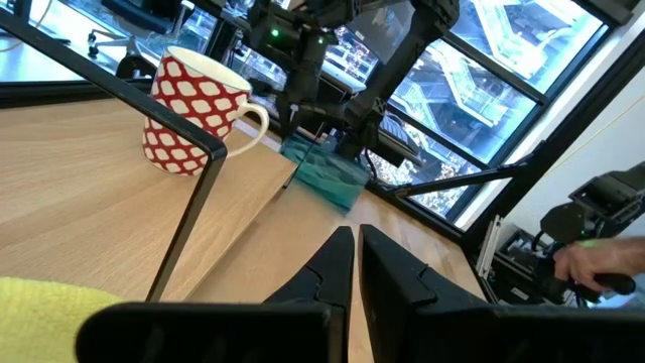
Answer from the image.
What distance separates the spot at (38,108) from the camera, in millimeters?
About 365 mm from the camera.
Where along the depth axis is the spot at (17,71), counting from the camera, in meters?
Somewhere near 0.380 m.
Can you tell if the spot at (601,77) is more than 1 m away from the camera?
no
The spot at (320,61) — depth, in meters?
About 0.575 m from the camera.
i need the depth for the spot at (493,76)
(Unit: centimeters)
The spot at (493,76) sits about 211.5 cm away.
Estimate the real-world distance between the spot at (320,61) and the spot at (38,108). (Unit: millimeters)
~402 mm
